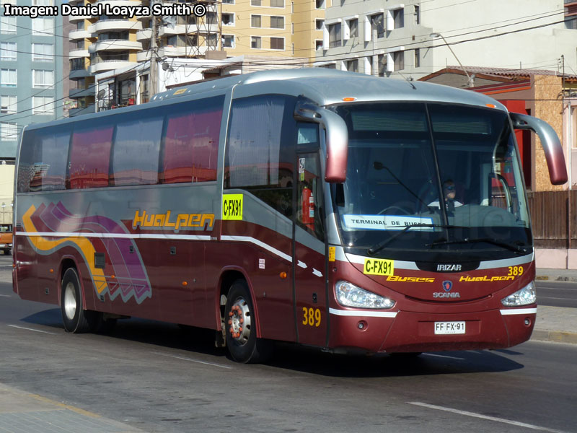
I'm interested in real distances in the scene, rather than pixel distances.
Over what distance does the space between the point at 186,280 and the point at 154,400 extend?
4223 mm

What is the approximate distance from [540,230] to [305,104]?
31.9 meters

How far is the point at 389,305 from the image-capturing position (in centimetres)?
1053

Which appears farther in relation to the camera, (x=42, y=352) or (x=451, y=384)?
(x=42, y=352)

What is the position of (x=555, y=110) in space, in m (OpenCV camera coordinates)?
(11.63, -4.61, 45.00)

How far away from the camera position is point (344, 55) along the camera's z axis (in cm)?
7931

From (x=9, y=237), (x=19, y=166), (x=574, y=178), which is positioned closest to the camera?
(x=19, y=166)

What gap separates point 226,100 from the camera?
42.7ft

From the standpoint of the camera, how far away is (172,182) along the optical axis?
1411cm

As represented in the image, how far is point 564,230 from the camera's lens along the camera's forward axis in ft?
132

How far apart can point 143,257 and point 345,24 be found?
66.7 metres

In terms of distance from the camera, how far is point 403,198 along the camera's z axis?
1071 centimetres

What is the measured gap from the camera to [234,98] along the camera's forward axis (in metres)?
12.9

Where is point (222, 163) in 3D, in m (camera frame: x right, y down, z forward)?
(-0.83, -0.66, 12.90)

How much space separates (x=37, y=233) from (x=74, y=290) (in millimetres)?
1775

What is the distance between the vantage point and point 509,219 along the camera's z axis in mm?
11172

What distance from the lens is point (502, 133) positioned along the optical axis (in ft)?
38.0

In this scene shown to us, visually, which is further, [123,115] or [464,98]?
[123,115]

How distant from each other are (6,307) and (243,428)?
50.3ft

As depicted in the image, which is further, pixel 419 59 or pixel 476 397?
pixel 419 59

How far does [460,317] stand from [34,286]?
10.2 metres

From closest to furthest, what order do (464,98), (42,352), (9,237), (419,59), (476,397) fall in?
1. (476,397)
2. (464,98)
3. (42,352)
4. (9,237)
5. (419,59)

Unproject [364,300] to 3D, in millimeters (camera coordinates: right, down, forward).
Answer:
(777, 858, 10523)
